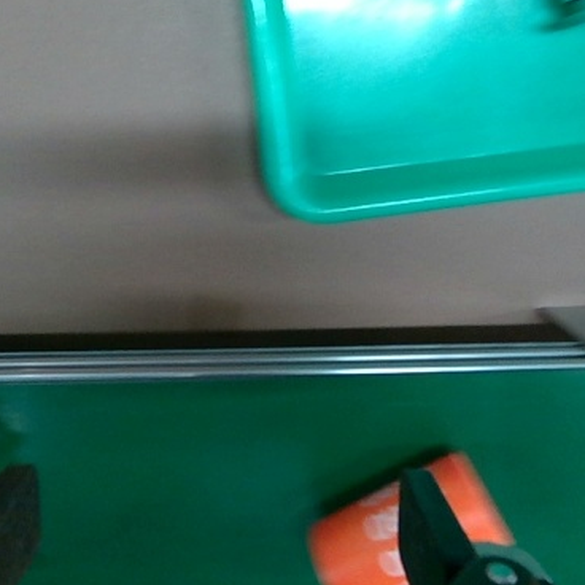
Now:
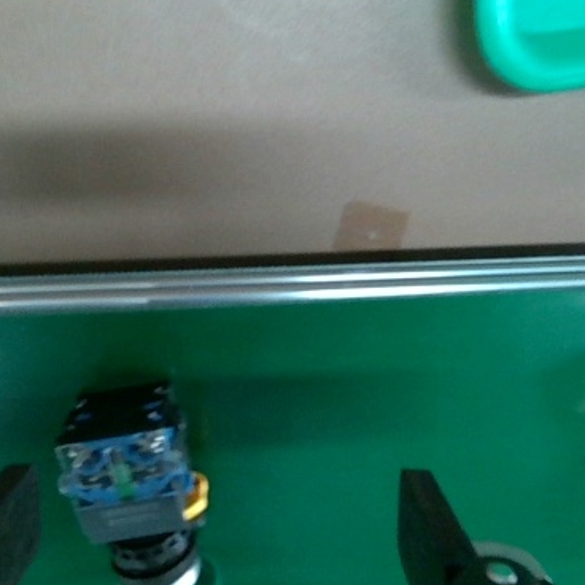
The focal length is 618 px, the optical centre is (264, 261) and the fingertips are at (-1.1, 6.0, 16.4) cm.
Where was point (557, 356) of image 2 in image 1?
[292, 420]
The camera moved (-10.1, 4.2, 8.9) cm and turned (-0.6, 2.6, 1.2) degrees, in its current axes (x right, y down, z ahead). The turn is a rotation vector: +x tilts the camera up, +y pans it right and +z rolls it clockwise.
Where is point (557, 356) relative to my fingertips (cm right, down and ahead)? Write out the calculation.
In image 1: (292, 420)
Lens distortion: small
Corrected for the turn = (292, 420) rotated by (0.6, -2.6, -1.2) degrees = (267, 413)
Parallax in x = 267 - 557 = -290 px
Pixels from centre = 267 - 264 = 3 px
Depth = (focal length * move right - pixels from centre * move ahead) / parallax = (618 * (-10.1) - 3 * 8.9) / (-290) = (-6241.8 - 26.7) / (-290) = -6268.5 / (-290) = 21.6 cm
Right of the camera = (x - centre x) * depth / focal length = (557 - 264) * 21.6 / 618 = 10.2 cm
Down from the camera = (y - centre y) * depth / focal length = (356 - 261) * 21.6 / 618 = 3.3 cm
Offset = (right, down, depth) - fingertips = (10.2, 3.3, 21.6) - (-1.1, 6.0, 16.4) = (11.3, -2.7, 5.2) cm
Is that point where the fingertips would close? no
